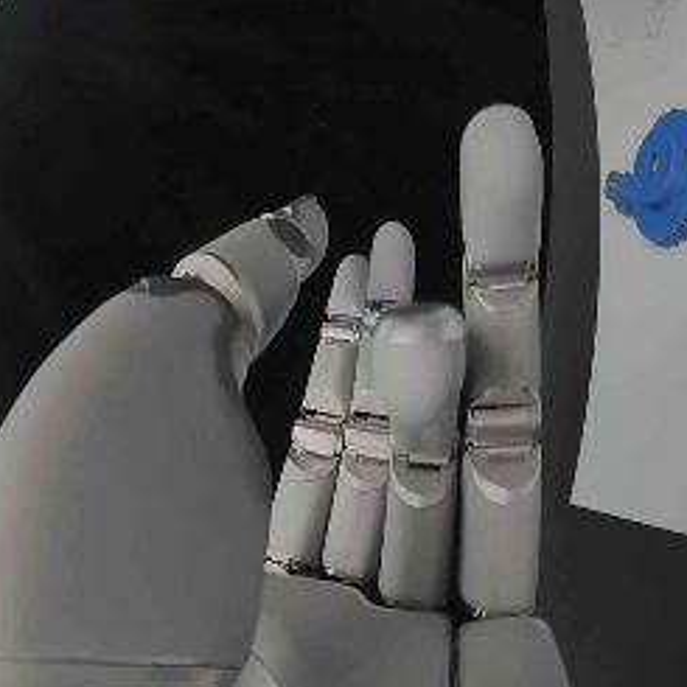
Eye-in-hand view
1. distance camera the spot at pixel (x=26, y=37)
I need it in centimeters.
Estimated at 71.6 cm.
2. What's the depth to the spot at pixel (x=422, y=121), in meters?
0.606 m, roughly.
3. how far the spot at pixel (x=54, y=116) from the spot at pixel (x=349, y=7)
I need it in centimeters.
~68.6 cm
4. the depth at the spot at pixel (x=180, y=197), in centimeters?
58.6 cm, roughly.
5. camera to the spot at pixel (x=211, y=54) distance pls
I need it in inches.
Depth: 24.7 in.
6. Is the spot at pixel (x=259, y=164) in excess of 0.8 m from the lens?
No.
